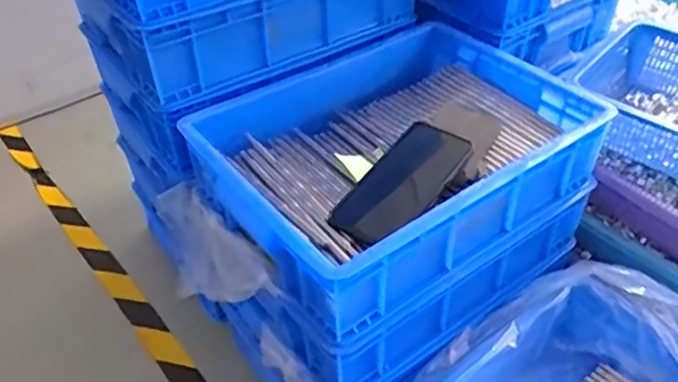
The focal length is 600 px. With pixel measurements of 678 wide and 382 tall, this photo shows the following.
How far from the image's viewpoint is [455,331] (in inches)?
27.65

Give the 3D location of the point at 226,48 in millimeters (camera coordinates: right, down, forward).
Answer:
(-134, -170, 715)

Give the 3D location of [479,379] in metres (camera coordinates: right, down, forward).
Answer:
(0.158, 0.212, 0.674)

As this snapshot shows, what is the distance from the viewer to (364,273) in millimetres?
525

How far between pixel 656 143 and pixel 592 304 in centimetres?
23.2

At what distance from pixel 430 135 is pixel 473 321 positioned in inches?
9.29

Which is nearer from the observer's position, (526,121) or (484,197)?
(484,197)

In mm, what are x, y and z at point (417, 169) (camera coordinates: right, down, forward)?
(82, -23, 630)

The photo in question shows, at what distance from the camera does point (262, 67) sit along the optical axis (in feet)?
2.48

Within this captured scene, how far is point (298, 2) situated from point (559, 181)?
380 millimetres

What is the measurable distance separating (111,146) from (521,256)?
3.448ft

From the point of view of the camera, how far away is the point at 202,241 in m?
0.70

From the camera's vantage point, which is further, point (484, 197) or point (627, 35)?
point (627, 35)

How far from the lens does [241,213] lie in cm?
63.1

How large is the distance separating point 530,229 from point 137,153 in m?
0.58

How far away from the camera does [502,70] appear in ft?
2.57

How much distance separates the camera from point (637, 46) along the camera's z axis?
881mm

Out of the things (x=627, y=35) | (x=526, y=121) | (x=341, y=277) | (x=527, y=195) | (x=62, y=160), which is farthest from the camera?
(x=62, y=160)

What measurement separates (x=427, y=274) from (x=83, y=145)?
3.655 feet

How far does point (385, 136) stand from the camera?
2.416ft

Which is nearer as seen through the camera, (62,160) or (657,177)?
(657,177)

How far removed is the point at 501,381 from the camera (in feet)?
2.33

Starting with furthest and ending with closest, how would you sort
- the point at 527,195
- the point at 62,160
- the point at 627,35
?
the point at 62,160 → the point at 627,35 → the point at 527,195
